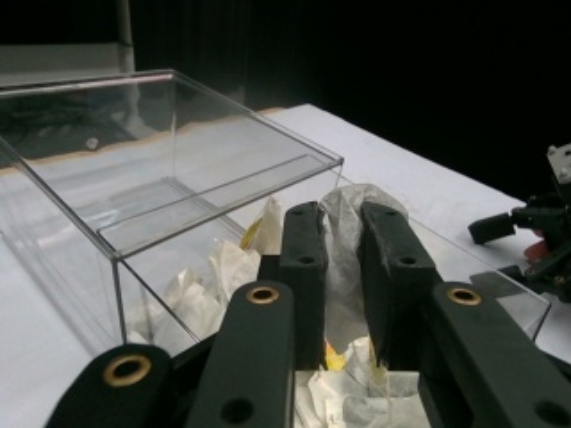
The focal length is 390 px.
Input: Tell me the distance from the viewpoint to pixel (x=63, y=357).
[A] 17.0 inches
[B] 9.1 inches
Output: B
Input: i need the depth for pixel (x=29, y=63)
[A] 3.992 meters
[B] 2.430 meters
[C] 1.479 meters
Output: C
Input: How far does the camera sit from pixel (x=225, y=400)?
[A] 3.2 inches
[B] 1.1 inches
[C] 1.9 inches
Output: C
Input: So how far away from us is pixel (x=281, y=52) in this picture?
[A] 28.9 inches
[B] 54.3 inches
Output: B
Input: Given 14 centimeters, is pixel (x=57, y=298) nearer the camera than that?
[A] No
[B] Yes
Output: A
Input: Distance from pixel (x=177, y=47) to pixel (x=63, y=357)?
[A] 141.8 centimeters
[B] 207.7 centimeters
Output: B
